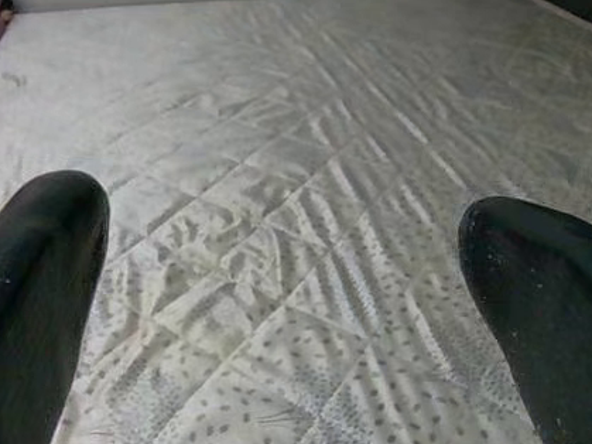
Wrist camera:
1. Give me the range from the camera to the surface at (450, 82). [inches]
38.9 in
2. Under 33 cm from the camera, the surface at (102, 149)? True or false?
false
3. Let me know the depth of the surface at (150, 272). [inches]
23.8 in
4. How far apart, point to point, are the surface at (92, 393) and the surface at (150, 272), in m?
0.149 m
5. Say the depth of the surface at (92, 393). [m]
0.490 m
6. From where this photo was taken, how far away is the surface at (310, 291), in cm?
59.1 cm
